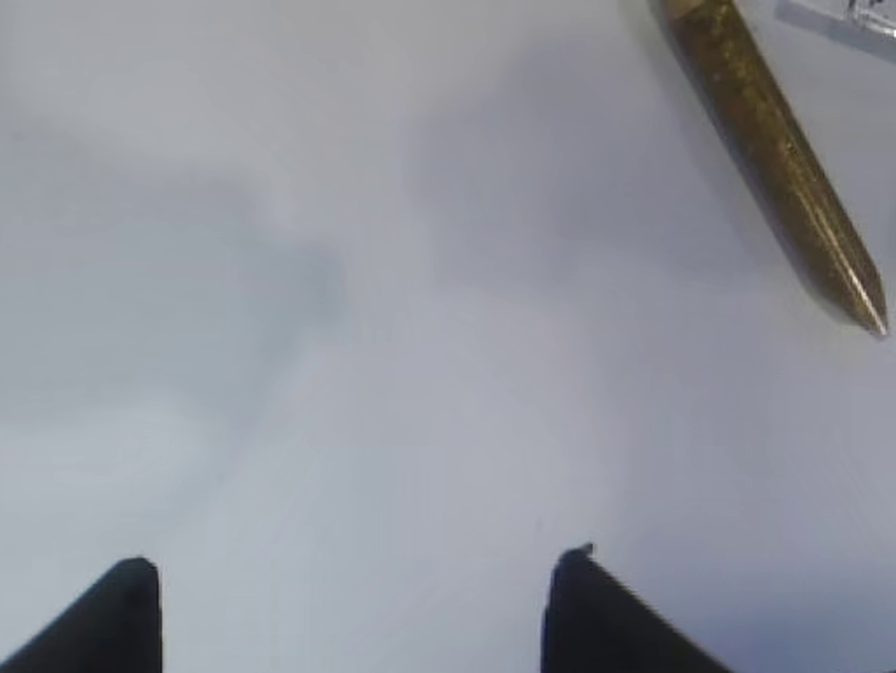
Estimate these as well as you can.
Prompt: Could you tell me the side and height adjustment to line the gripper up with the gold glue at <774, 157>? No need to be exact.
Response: 4 inches right, 2 inches up

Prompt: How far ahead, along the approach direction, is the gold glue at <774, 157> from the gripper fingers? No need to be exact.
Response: ~5 inches

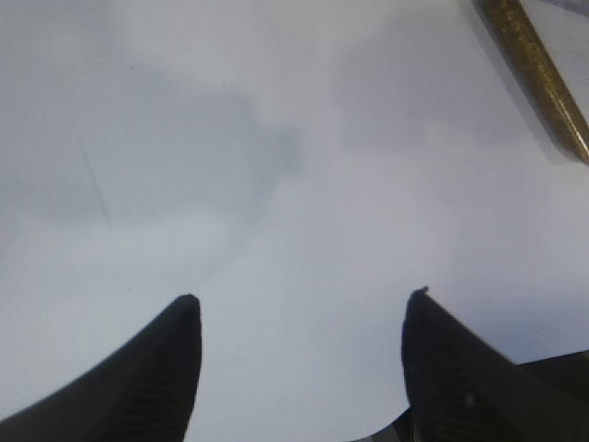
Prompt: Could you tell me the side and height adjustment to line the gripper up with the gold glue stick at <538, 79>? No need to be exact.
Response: 4 inches right, 2 inches up

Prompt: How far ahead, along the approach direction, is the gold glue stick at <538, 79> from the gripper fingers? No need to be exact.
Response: ~5 inches

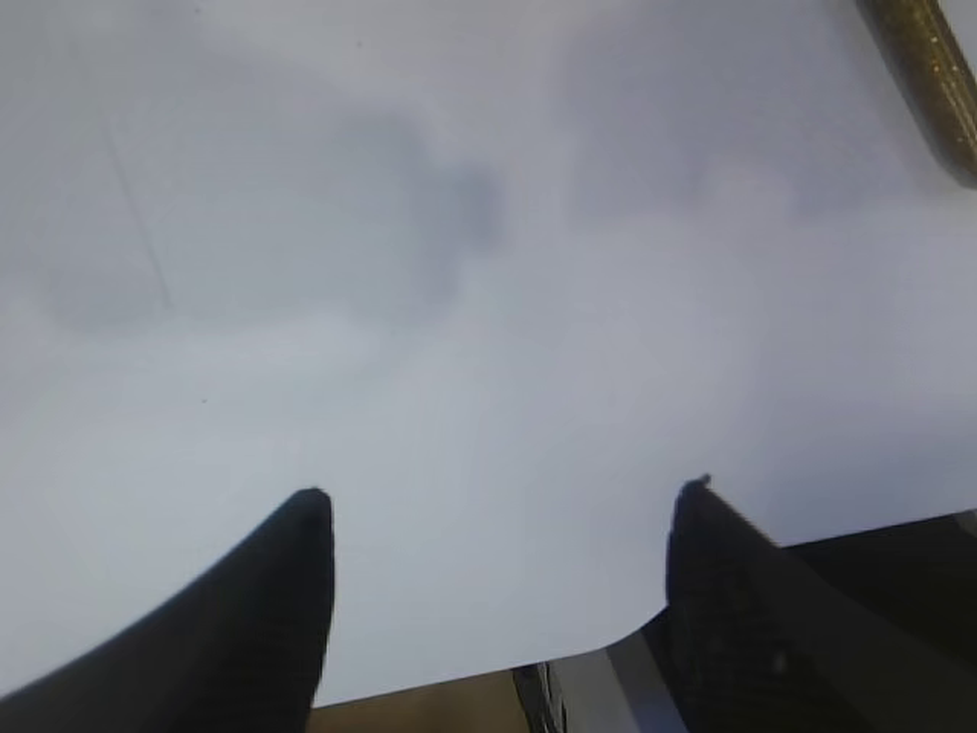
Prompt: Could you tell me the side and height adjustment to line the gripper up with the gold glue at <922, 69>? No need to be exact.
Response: 4 inches right, 3 inches up

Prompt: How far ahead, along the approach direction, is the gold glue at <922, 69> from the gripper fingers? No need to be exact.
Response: ~4 inches

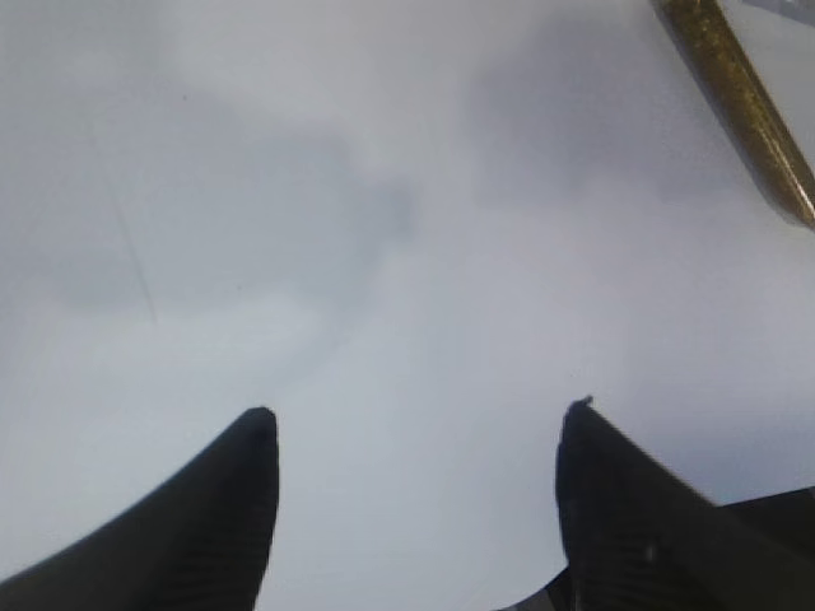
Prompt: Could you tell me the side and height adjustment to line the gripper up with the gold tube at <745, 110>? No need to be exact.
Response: 4 inches right, 2 inches up

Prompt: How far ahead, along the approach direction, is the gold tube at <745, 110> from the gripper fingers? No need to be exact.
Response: ~5 inches

